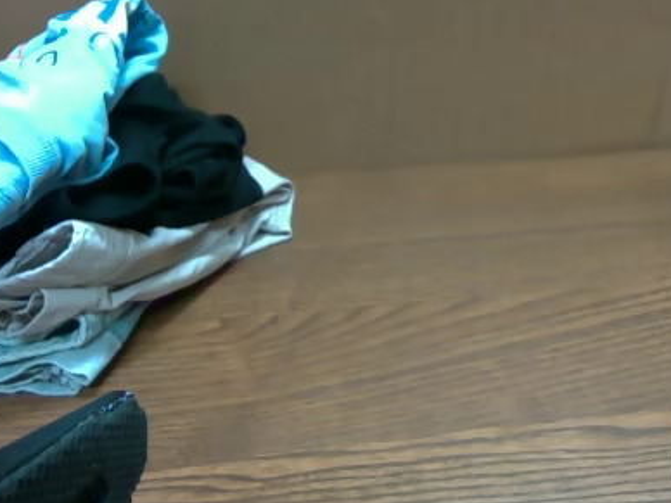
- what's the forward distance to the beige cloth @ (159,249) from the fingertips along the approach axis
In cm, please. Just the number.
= 23.9
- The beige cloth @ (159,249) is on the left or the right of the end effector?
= left
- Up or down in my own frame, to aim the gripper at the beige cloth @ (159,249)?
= down
